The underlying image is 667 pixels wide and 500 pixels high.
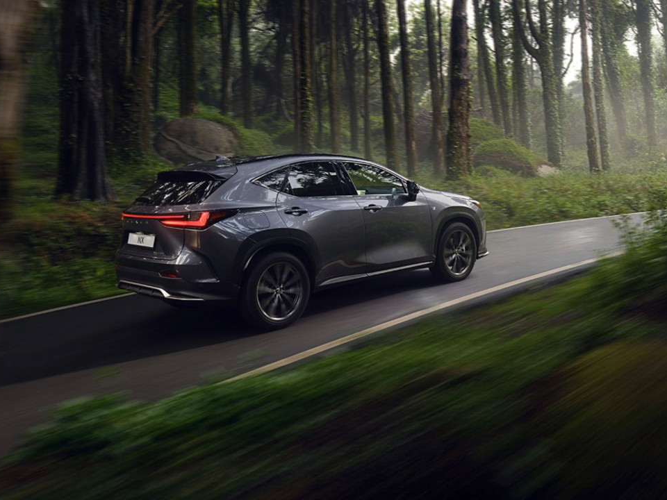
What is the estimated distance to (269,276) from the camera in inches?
264

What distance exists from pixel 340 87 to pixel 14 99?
39.2 m

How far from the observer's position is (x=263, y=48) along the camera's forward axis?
4119 cm

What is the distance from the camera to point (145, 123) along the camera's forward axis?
21082mm

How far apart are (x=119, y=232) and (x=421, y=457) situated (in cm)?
981

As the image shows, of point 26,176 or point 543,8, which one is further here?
point 543,8

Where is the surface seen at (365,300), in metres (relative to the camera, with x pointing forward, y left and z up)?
(7.89, -0.38, -0.59)

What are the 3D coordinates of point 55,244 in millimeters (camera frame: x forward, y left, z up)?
(10515, 4434, 94)

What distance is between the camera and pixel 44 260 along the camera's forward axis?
10232 millimetres

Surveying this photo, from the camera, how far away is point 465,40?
1969 centimetres

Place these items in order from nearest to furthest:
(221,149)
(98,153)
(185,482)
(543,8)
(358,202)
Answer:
1. (185,482)
2. (358,202)
3. (98,153)
4. (221,149)
5. (543,8)

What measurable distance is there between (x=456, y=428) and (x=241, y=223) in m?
3.99

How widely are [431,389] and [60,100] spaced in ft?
39.4

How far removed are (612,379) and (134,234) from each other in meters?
4.99

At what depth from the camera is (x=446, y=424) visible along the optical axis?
2878mm

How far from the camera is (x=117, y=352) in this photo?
6.08 m

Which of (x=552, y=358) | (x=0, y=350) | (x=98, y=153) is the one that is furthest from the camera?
(x=98, y=153)

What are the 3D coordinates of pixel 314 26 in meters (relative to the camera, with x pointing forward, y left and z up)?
(33.05, 0.95, 11.03)

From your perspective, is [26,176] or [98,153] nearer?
[26,176]

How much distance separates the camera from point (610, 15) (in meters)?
44.7

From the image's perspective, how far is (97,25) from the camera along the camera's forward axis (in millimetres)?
14132

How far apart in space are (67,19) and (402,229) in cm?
1069

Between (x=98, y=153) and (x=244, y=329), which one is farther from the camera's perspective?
(x=98, y=153)
